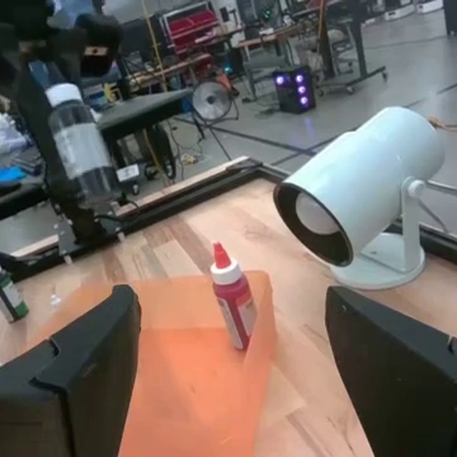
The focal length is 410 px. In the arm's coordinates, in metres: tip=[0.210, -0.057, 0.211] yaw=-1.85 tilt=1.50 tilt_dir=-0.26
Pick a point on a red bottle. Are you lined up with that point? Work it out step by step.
Red bottle: pixel (230, 298)
Going straight down, the gripper lands: below the picture
Offset right in the picture ≈ -0.019 m
Offset up in the picture ≈ 0.240 m
Picture right, in the arm's axes = (cos(yaw), sin(yaw)) = (cos(-1.85), sin(-1.85)) = (-0.276, -0.961)
Picture up, in the arm's axes = (-sin(yaw), cos(yaw)) = (0.961, -0.276)
Move = offset right · picture right + offset up · picture up = -0.019 · (-0.276, -0.961) + 0.240 · (0.961, -0.276) = (0.236, -0.048) m
Goal = tip + move = (0.210, -0.057) + (0.236, -0.048) = (0.446, -0.105) m
Distance to move = √(0.236² + (-0.048)²) = 0.241 m
Lined up (within 0.02 m)? 0.241 ≥ 0.02, so no
